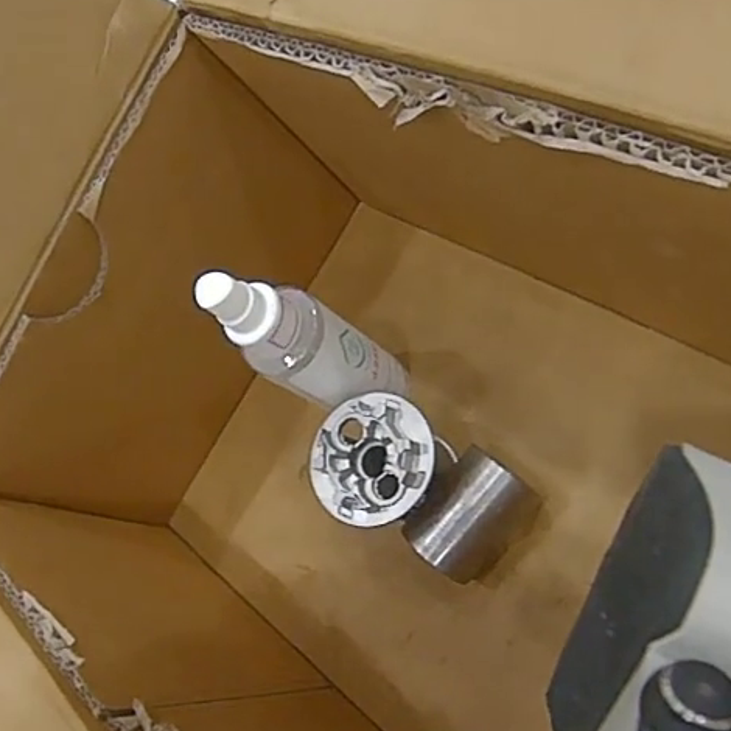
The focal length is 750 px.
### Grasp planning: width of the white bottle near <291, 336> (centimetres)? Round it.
About 4 cm

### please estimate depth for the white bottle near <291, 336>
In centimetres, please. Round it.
About 29 cm

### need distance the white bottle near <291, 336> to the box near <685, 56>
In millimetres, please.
About 163 mm

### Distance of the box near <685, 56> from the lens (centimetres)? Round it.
About 17 cm

